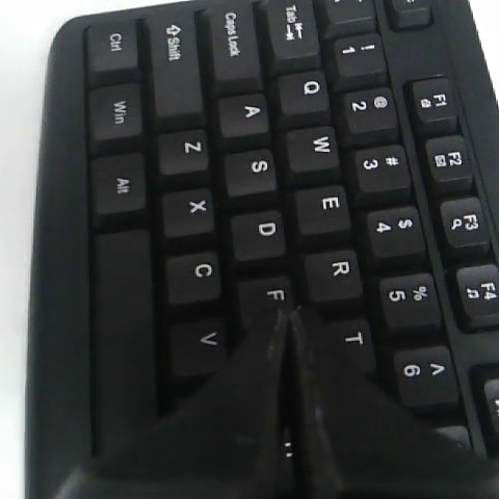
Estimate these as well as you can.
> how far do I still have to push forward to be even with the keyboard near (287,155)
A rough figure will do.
5 centimetres.
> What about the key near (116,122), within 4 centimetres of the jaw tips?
No.
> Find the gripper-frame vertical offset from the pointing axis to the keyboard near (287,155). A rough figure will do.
4 centimetres up.
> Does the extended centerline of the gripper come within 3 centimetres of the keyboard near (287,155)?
No.
